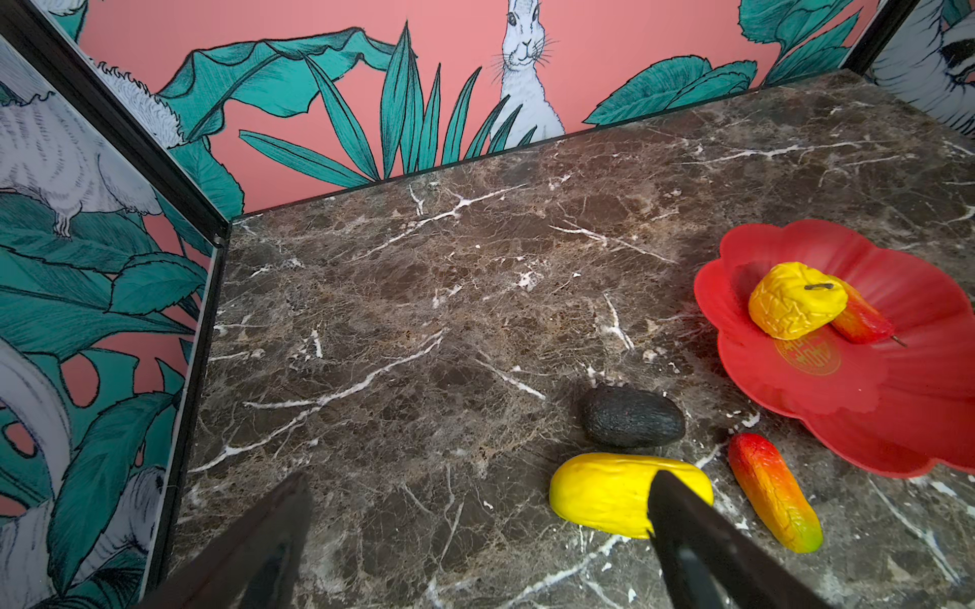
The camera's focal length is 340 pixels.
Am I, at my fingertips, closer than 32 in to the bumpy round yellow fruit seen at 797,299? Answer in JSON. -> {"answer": true}
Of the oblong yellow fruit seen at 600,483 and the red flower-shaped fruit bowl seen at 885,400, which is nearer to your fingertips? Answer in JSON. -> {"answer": "oblong yellow fruit"}
